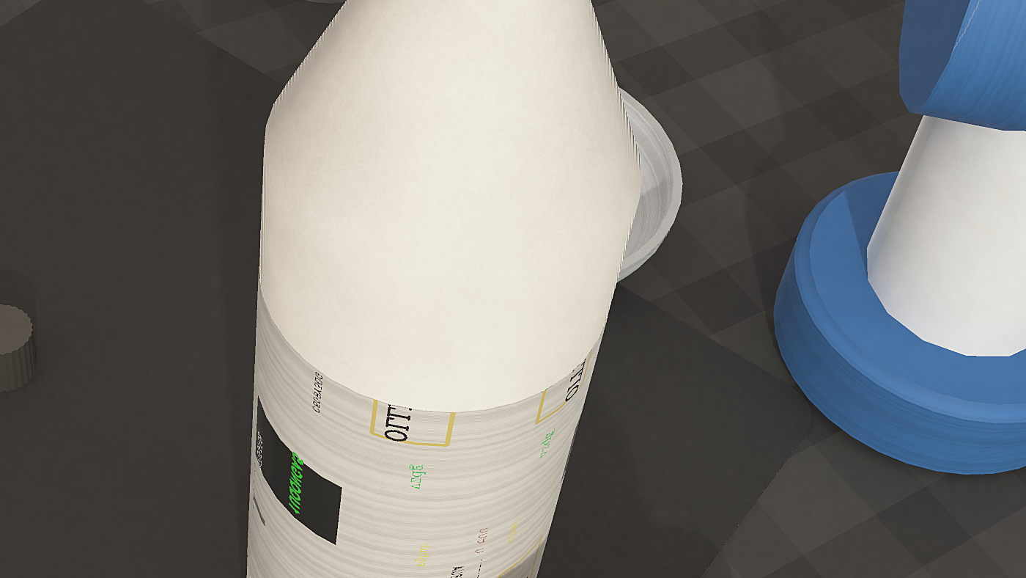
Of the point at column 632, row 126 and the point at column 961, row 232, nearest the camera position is the point at column 961, row 232.
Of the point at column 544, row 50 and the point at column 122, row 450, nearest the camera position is the point at column 544, row 50.
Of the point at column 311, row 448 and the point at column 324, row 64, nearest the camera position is the point at column 324, row 64.
